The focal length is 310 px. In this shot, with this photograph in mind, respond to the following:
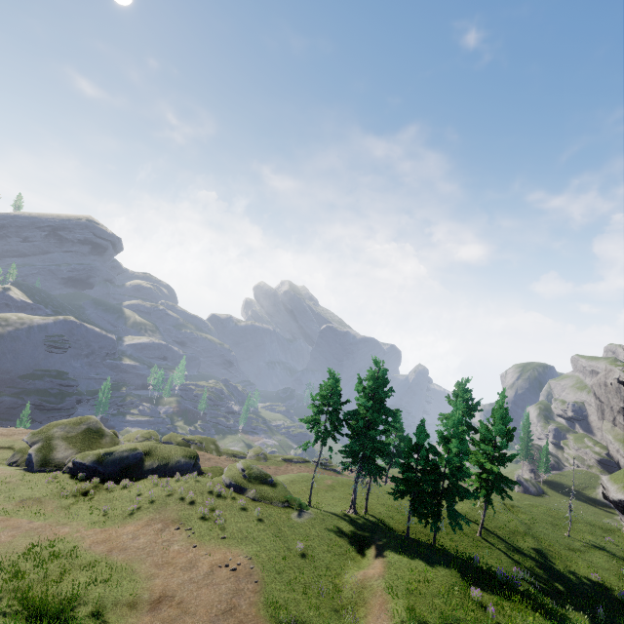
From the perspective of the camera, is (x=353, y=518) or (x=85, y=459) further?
(x=85, y=459)

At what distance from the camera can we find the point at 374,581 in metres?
18.2

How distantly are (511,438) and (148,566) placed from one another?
98.3ft

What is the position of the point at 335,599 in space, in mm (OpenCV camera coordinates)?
(1357, 16307, 17719)

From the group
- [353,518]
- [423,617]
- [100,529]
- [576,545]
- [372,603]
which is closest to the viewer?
[423,617]

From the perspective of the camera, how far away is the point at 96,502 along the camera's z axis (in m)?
26.3

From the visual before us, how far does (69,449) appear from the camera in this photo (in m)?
33.6

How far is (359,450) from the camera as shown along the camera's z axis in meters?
27.0

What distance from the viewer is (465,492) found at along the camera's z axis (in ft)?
75.2

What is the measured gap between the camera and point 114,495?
26.5 m

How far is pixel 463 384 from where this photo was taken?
3400 centimetres

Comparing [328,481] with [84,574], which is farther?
[328,481]

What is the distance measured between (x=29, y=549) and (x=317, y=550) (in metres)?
17.4

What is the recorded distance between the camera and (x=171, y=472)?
30.3m

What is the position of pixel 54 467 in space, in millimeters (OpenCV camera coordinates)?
(-26166, 15779, 31656)

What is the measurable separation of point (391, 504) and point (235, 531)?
54.9ft

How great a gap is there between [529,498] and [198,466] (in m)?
64.4

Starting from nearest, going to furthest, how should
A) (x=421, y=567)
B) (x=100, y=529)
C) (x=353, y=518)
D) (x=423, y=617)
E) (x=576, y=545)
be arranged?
(x=423, y=617), (x=421, y=567), (x=100, y=529), (x=353, y=518), (x=576, y=545)

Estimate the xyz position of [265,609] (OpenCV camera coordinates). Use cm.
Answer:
(-241, 1547, 1620)

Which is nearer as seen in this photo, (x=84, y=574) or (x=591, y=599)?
(x=84, y=574)

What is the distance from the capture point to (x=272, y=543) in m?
21.3

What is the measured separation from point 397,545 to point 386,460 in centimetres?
2329

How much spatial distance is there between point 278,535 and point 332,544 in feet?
13.1
